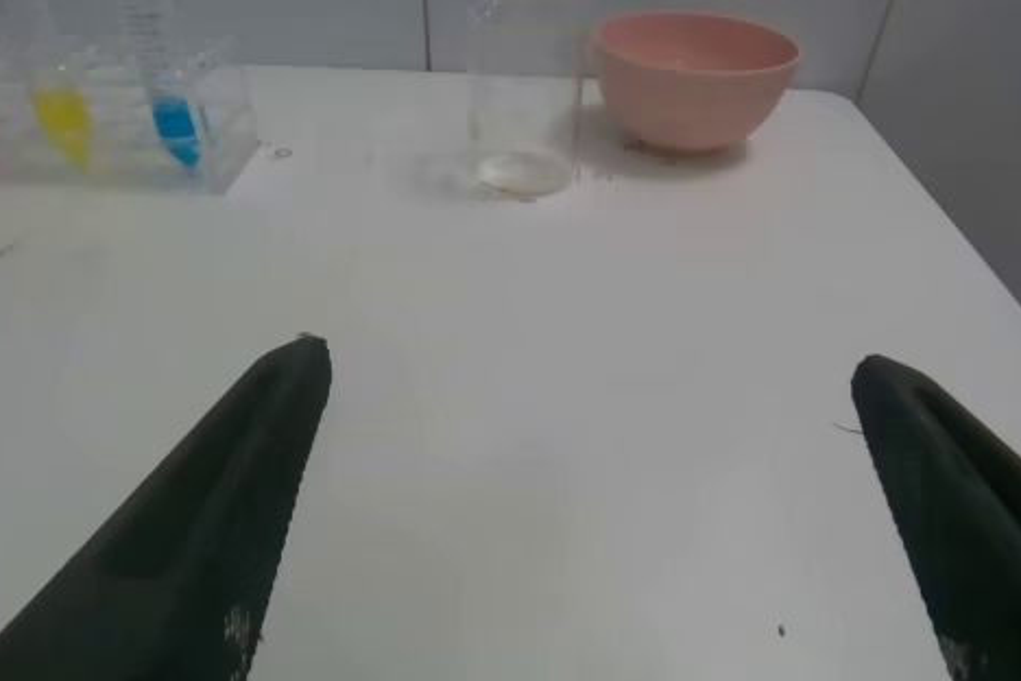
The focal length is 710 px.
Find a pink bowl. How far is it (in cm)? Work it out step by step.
Pixel: (675, 77)
Endpoints: (601, 82), (788, 82)
Apparent size = 788 − 601 = 187 px
Physical size ≈ 12.6 cm
Depth = focal length × physical size / apparent size = 710 × 12.6 / 187 = 47.8 cm
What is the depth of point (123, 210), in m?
0.441
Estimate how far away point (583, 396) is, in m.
0.327
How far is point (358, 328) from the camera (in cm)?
36.0
